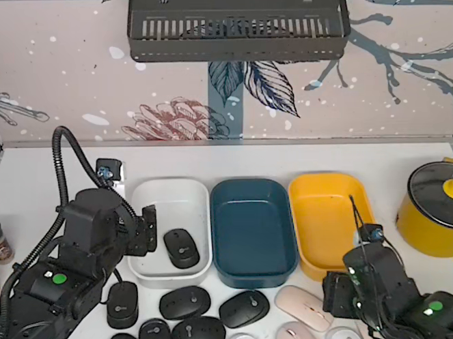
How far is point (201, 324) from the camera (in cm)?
91.6
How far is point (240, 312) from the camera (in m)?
0.920
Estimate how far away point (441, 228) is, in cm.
92.6
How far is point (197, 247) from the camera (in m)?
1.016
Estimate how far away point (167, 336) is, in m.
0.892
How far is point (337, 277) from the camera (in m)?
0.753
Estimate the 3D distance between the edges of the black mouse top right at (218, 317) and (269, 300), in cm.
10.1
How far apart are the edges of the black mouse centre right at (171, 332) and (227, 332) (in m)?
0.101
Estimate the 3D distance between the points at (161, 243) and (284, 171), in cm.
37.8
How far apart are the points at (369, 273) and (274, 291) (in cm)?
34.9
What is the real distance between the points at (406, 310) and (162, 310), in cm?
46.4
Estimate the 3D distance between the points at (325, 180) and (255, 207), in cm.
16.3
